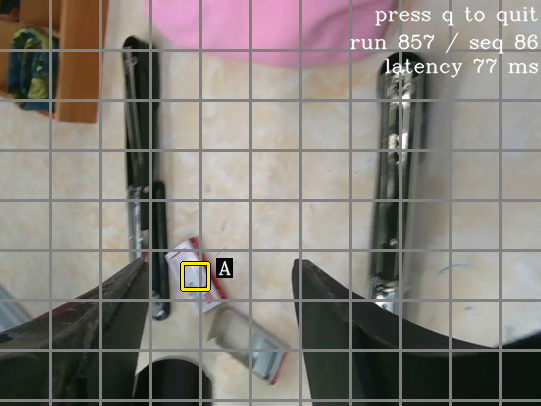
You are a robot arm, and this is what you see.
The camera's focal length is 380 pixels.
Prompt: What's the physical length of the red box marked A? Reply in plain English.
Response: I make the red box marked A about 0.070 metres.

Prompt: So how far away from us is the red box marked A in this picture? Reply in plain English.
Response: I'd say 0.366 metres.

